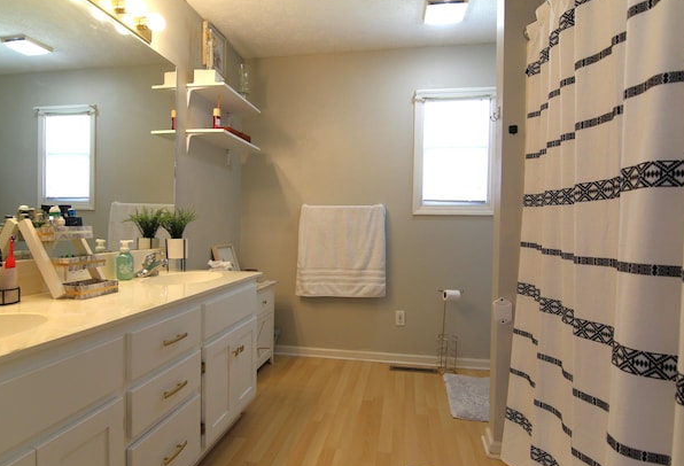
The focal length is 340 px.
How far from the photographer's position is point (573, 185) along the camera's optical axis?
3.53 feet

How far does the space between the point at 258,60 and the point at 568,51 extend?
8.07 ft

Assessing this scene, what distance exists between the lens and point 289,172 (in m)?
2.85

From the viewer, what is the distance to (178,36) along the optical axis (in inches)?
81.6

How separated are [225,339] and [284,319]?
4.35ft

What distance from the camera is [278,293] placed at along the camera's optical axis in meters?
2.89

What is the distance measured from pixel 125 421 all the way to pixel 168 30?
6.71ft

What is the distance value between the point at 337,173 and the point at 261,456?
1983mm

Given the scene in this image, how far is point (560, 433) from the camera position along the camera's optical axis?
44.3 inches

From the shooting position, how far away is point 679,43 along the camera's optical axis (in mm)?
672

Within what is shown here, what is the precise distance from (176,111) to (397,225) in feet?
5.73

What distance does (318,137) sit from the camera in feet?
9.21

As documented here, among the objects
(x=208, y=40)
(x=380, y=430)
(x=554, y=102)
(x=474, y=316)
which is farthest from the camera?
(x=474, y=316)

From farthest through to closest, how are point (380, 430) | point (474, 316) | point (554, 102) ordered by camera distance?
1. point (474, 316)
2. point (380, 430)
3. point (554, 102)

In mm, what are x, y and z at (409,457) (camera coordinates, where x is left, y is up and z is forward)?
(-320, -1073, 1607)

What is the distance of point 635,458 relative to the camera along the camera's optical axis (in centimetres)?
69

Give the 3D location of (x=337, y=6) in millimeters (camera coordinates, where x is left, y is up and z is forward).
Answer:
(27, 1468, 2180)

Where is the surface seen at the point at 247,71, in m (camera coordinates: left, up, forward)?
(0.76, 1.29, 2.69)

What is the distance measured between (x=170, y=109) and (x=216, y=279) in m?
1.09

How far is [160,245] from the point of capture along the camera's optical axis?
6.30ft

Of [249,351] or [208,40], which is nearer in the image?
[249,351]

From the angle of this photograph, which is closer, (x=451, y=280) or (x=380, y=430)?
(x=380, y=430)

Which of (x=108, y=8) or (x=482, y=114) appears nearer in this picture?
(x=108, y=8)
